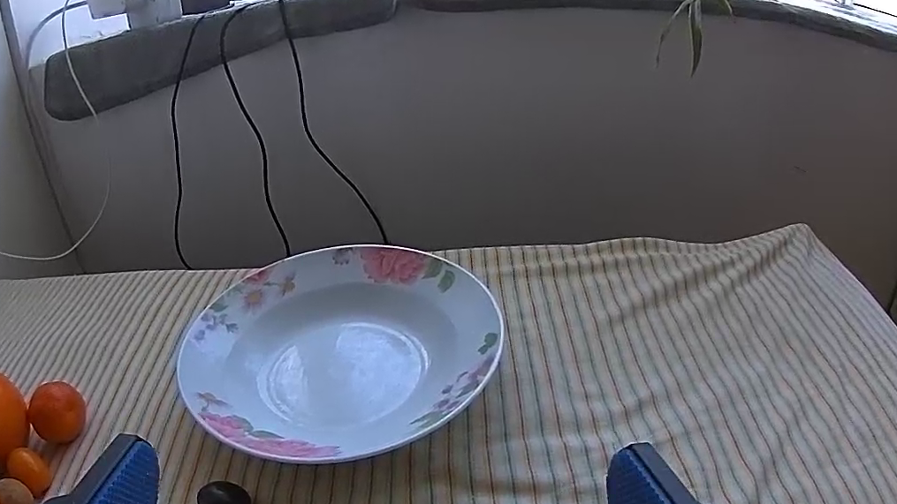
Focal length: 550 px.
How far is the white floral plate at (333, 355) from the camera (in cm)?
29.2
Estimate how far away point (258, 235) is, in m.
0.575
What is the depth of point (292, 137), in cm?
51.4
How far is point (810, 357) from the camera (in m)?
0.254
